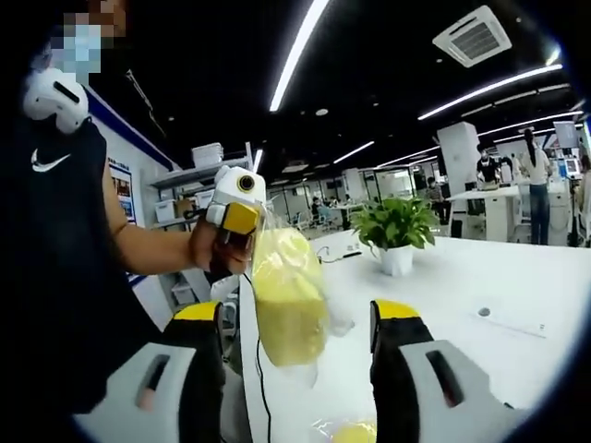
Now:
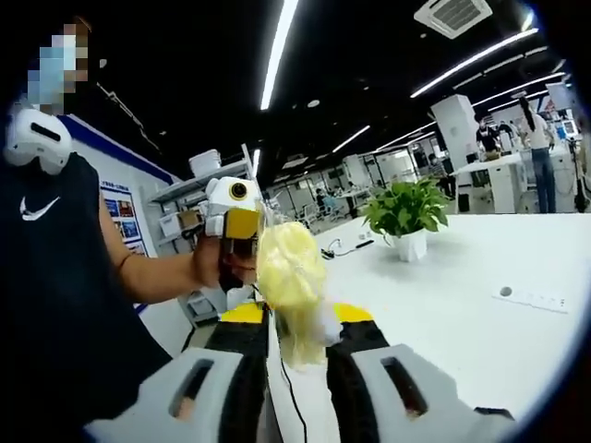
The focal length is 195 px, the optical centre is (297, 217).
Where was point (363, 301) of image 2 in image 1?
[345, 307]
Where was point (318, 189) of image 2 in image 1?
[314, 198]
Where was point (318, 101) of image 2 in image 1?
[326, 111]
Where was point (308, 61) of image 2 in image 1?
[323, 70]
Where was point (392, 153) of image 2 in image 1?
[393, 172]
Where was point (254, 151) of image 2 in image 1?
[257, 151]
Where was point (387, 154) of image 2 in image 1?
[387, 172]
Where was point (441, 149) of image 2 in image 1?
[441, 174]
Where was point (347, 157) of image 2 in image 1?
[347, 170]
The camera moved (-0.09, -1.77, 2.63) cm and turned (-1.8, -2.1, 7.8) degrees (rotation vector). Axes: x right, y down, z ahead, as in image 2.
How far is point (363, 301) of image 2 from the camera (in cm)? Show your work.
Match in image 1: (345, 307)
Lens distortion: too large to triangulate
Depth: about 57.2 cm
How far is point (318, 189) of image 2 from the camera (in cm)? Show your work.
Match in image 1: (314, 198)
Lens distortion: small
Without the rotation = (314, 198) rotated by (1.8, 2.1, -7.8) degrees = (318, 189)
Shift in x = 318 - 318 = 0 px, too small to triangulate
Depth: about 576.3 cm
